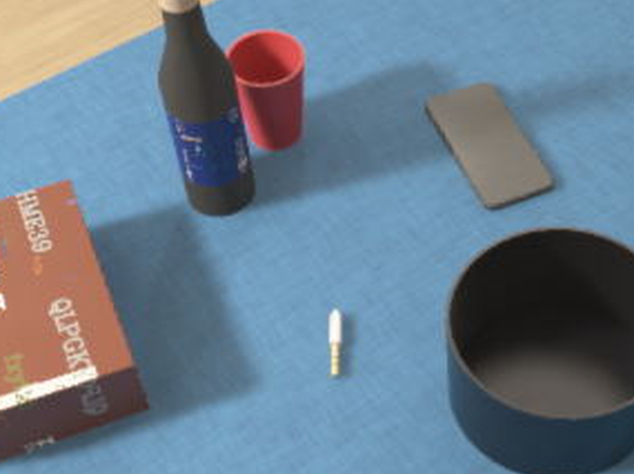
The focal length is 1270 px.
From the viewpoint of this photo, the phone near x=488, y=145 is 112.8 centimeters away.
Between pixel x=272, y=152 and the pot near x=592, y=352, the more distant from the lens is pixel x=272, y=152.
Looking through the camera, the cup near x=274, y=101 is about 109.6 centimeters away.
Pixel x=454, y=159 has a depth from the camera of 112.8 centimeters.
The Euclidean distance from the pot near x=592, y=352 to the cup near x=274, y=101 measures 34.3 centimeters.
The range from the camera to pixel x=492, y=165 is 111.3 centimeters.
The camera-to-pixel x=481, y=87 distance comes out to 117.3 centimeters.
